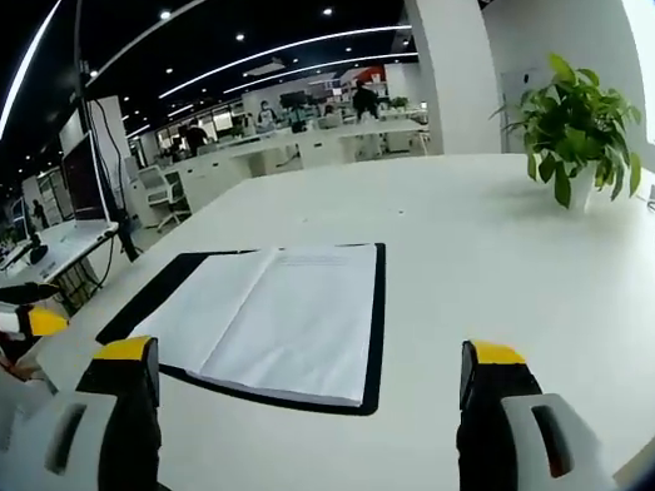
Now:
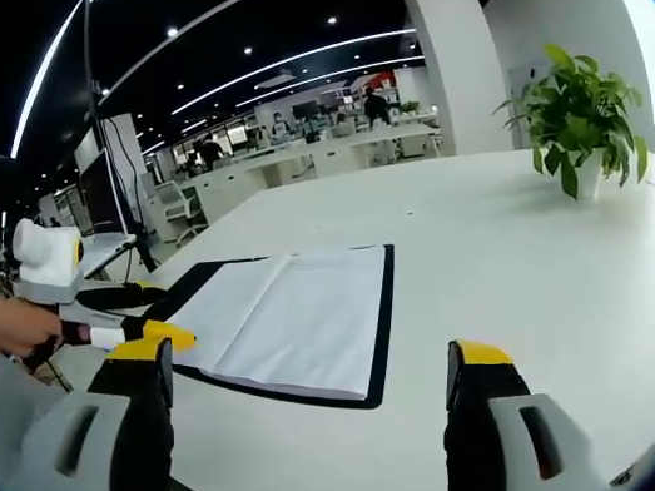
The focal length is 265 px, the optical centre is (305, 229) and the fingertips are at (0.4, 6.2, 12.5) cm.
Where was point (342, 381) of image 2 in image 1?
[337, 387]
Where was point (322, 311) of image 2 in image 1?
[313, 311]
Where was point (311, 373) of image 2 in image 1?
[304, 378]
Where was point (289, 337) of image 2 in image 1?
[280, 338]
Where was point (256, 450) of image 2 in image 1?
[249, 456]
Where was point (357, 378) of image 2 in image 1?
[352, 384]
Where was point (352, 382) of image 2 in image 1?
[347, 388]
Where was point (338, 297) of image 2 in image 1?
[330, 297]
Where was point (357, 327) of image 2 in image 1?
[351, 330]
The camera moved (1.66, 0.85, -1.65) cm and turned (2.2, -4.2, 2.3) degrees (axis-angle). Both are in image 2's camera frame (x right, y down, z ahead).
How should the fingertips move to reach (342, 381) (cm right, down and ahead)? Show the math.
In image 1: (337, 387)
Lens distortion: large, but it mostly cancels out here
Without the rotation = (337, 387) rotated by (-2.2, 4.2, -2.3) degrees = (365, 401)
Disparity in x = 365 − 342 = 23 px
Pixels from centre = 365 − 305 = 60 px
Depth = (focal length × move right − pixels from centre × move ahead) ÷ disparity = (265 × 1.66 − 60 × (-1.65)) ÷ 23 = (439.9 − (-99)) ÷ 23 = 538.9 ÷ 23 = 23.4 cm
Right of the camera ≈ 3.8 cm
Down from the camera ≈ 15.3 cm
Offset = (right, down, depth) − fingertips = (3.8, 15.3, 23.4) − (0.4, 6.2, 12.5) = (3.4, 9.1, 10.9) cm
Is that point where the fingertips would close? no
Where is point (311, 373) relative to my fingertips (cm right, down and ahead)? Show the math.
In image 1: (304, 378)
Lens distortion: large, but it mostly cancels out here
Without the rotation = (304, 378) rotated by (-2.2, 4.2, -2.3) degrees = (330, 392)
Disparity in x = 330 − 311 = 19 px
Pixels from centre = 330 − 305 = 25 px
Depth = (focal length × move right − pixels from centre × move ahead) ÷ disparity = (265 × 1.66 − 25 × (-1.65)) ÷ 19 = (439.9 − (-41.25)) ÷ 19 = 481.15 ÷ 19 = 25.3 cm
Right of the camera ≈ 0.6 cm
Down from the camera ≈ 15.4 cm
Offset = (right, down, depth) − fingertips = (0.6, 15.4, 25.3) − (0.4, 6.2, 12.5) = (0.2, 9.2, 12.8) cm
Is that point where the fingertips would close? no
